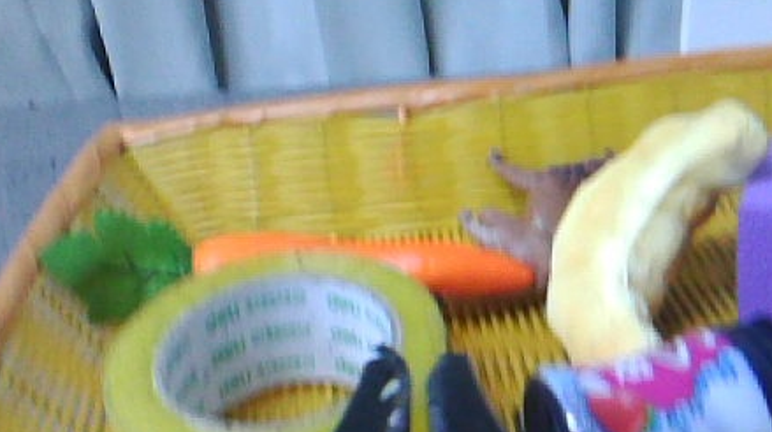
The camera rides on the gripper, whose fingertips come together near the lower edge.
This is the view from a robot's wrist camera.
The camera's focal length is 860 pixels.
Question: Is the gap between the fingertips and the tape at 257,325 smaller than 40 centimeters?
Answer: Yes.

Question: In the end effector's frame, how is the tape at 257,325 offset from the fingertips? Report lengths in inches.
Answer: Move 2.2 inches left, 3.7 inches down and 7.4 inches forward.

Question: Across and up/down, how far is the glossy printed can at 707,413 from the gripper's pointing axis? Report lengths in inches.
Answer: It's 3.5 inches right and 3.1 inches down.

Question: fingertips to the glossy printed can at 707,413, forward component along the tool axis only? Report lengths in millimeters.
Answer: 112 millimeters in the pointing direction.

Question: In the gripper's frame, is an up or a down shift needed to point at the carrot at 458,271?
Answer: Move down.

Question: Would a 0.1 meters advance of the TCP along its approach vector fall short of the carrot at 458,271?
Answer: Yes.

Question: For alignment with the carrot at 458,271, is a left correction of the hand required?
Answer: No.

